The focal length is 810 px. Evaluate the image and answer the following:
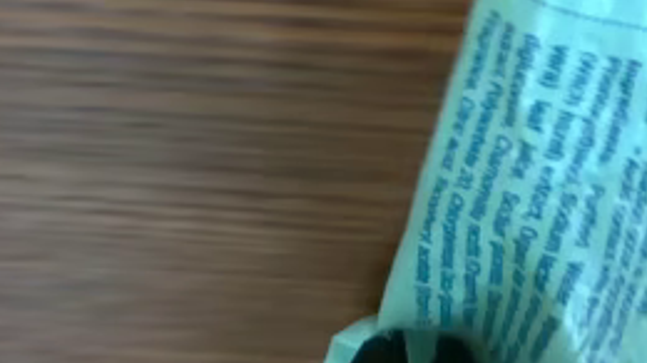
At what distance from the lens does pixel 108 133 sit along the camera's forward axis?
0.11 metres

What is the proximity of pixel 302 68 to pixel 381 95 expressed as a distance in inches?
0.41

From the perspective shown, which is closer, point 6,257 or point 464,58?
point 464,58

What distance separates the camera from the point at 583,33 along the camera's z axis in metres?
0.10

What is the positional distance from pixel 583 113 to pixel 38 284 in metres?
0.08

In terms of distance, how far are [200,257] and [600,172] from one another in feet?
0.18

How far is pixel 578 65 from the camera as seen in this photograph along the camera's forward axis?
3.82 inches

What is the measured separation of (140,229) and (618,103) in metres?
0.07

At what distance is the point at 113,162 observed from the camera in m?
0.11

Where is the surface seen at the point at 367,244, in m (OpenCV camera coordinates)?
(0.006, 0.008, 0.111)

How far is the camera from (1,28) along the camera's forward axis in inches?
3.94

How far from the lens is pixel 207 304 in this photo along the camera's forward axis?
0.391 ft

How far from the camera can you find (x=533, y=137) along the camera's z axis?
4.03 inches

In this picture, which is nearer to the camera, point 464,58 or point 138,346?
point 464,58

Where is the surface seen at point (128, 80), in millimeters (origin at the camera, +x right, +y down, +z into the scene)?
(-24, -13, 102)

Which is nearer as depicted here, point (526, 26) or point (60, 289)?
point (526, 26)

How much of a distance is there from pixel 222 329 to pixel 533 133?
0.173ft

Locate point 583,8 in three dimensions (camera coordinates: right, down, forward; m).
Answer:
(0.031, -0.021, 0.093)

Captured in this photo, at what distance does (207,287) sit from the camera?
11.7 cm

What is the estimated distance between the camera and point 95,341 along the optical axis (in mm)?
124

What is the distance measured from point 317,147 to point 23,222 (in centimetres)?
4.2
